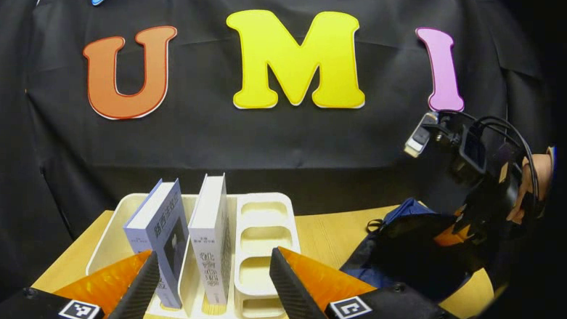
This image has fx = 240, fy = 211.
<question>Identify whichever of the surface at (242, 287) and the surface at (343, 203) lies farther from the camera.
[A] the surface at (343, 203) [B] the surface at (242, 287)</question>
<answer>A</answer>
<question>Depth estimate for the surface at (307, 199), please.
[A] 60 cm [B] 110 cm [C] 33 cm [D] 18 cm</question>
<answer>A</answer>
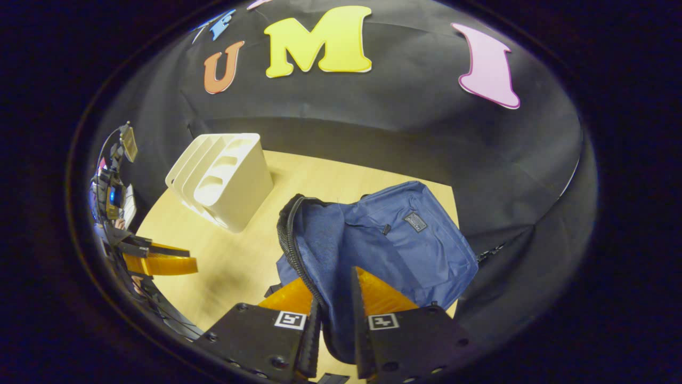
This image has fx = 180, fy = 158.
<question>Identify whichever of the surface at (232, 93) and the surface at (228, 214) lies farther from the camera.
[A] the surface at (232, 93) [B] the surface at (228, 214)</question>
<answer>A</answer>
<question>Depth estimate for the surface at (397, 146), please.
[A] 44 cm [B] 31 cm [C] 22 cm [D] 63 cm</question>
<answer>A</answer>
